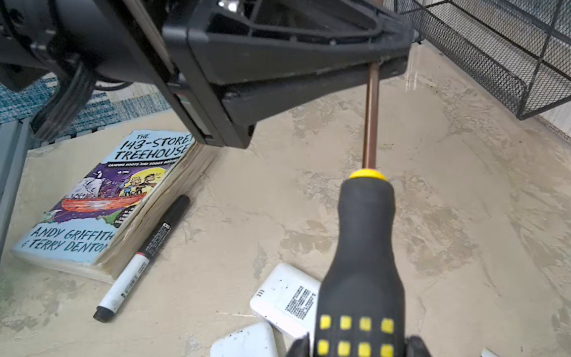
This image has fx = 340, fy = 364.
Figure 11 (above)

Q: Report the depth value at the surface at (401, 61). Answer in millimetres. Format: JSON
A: {"estimate_mm": 137}
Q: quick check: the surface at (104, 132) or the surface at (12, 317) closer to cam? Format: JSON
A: {"estimate": "surface at (12, 317)"}
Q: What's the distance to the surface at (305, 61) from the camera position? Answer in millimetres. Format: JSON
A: {"estimate_mm": 128}
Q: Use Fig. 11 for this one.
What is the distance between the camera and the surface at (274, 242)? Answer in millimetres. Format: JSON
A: {"estimate_mm": 404}
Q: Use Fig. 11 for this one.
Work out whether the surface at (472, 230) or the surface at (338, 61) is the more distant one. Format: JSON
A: {"estimate": "surface at (472, 230)"}
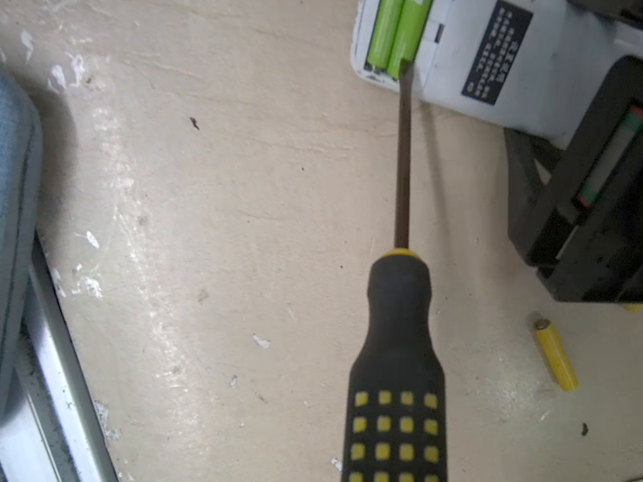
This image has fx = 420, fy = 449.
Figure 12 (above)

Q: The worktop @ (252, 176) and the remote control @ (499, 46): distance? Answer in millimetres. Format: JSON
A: {"estimate_mm": 124}
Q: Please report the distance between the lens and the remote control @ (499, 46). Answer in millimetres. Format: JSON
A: {"estimate_mm": 181}
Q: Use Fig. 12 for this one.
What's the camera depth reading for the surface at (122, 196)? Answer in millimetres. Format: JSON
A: {"estimate_mm": 211}
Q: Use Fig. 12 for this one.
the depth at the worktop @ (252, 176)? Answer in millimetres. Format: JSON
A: {"estimate_mm": 212}
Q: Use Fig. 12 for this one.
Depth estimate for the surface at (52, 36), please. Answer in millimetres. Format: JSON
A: {"estimate_mm": 204}
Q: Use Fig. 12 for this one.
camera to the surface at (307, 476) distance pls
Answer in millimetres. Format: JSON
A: {"estimate_mm": 228}
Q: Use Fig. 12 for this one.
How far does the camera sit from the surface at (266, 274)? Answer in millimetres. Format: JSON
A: {"estimate_mm": 217}
